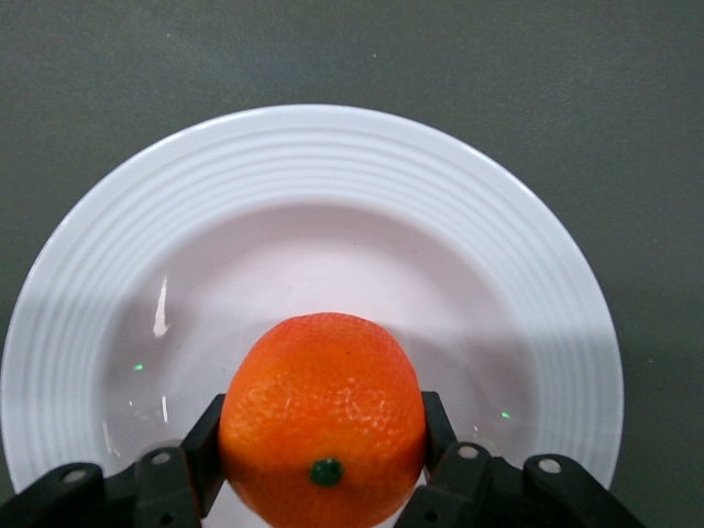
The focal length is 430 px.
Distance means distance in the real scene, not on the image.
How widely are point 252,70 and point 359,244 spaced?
0.081 metres

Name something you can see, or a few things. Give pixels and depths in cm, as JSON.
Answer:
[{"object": "orange", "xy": [321, 416], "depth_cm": 11.4}, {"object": "round glossy white plate", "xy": [331, 154], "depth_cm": 15.0}]

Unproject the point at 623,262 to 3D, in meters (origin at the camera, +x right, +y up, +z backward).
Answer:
(0.115, 0.003, -0.182)

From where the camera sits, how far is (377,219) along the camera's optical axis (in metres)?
0.160

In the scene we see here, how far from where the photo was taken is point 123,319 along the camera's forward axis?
0.157 m

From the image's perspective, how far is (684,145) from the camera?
17.5 cm

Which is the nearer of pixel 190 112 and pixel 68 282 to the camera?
pixel 68 282

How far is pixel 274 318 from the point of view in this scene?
0.569ft

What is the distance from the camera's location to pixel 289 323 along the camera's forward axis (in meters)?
0.139

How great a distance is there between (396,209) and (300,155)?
0.129 feet

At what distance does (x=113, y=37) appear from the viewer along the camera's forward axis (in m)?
0.165

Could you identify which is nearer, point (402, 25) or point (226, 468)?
point (226, 468)

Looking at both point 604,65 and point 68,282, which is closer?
point 68,282

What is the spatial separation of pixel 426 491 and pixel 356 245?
0.097m

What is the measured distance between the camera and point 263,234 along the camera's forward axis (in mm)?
162

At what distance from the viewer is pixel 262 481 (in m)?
0.115

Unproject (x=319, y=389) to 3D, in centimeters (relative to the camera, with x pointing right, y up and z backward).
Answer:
(-1.0, -3.3, -11.7)

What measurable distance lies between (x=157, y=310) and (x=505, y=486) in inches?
5.19
